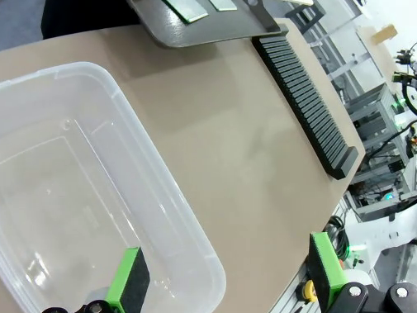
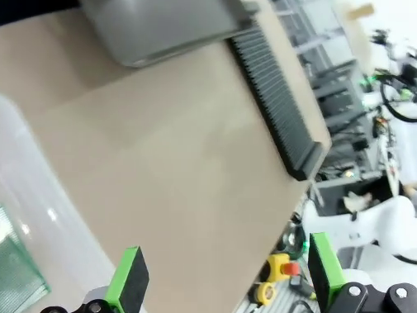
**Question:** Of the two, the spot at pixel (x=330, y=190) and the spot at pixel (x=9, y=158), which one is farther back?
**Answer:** The spot at pixel (x=330, y=190)

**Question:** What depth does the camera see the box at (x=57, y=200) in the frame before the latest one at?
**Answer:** 347mm

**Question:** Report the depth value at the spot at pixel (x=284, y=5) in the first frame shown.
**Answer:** 3263mm

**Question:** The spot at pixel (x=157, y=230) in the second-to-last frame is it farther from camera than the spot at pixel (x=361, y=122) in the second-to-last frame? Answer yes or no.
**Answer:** No

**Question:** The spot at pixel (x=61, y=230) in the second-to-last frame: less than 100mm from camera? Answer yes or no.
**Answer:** No

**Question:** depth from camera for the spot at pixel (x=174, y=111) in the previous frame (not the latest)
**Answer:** 527mm

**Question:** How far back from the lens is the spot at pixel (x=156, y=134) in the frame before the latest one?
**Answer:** 485mm

